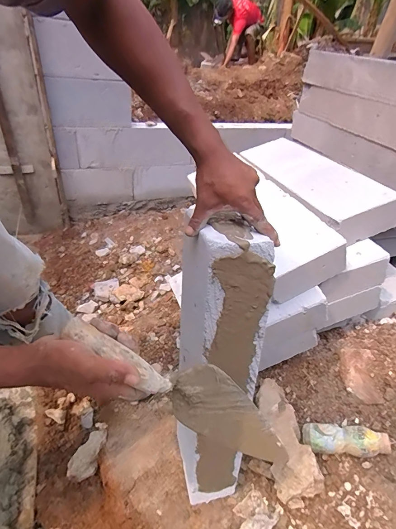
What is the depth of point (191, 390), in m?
0.35
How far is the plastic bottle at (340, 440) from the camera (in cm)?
70.3
